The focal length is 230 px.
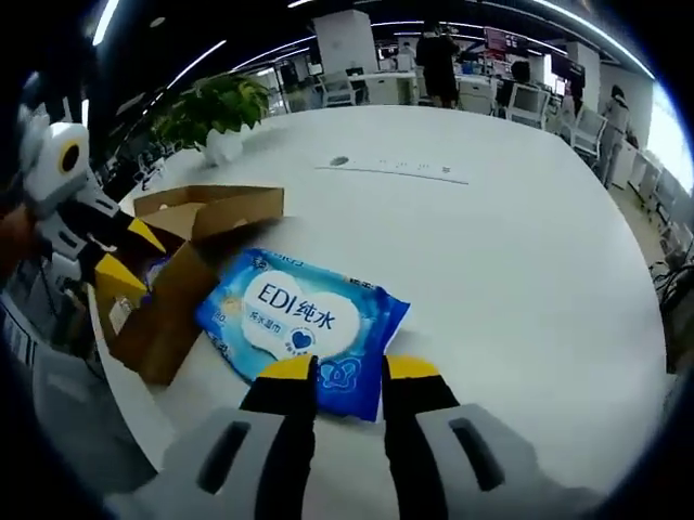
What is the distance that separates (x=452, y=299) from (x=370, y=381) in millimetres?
117

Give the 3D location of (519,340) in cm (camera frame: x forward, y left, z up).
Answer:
(15.8, -16.1, -7.9)

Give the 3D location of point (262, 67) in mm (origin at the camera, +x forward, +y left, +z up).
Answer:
(4159, 2221, 4947)

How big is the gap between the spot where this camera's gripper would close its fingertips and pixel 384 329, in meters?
0.035

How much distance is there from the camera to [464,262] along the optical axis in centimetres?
23.0

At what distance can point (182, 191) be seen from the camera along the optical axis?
0.404 m

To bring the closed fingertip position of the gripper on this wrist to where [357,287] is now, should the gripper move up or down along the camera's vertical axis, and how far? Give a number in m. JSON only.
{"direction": "up", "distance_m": 0.029}

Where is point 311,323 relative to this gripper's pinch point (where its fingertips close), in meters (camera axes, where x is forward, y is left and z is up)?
(0.047, 0.040, 0.002)

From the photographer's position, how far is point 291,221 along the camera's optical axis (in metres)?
0.330

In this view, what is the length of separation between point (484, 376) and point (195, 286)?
295 mm

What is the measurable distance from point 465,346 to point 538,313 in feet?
0.310

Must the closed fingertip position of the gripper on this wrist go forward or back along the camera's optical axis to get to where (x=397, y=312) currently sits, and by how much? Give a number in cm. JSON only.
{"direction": "forward", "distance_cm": 3.8}

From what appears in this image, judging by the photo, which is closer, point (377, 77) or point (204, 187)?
point (204, 187)

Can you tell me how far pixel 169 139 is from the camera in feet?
1.595

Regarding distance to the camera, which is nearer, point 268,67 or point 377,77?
point 377,77

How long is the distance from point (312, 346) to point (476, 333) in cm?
14.4

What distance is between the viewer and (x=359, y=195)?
346 millimetres

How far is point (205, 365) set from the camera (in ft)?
0.629

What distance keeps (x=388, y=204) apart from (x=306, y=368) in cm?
27.1

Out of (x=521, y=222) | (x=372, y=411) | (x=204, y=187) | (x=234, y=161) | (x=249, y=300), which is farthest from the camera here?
(x=234, y=161)

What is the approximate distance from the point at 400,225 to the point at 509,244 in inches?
5.72

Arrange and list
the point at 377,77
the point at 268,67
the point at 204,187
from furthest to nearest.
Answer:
the point at 268,67
the point at 377,77
the point at 204,187

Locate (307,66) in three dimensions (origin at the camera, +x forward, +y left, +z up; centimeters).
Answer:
(410.6, 98.4, 464.2)

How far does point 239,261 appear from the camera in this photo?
0.727 feet

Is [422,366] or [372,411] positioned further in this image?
[372,411]

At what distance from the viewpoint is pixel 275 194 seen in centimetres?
29.6

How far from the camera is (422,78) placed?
202.4cm
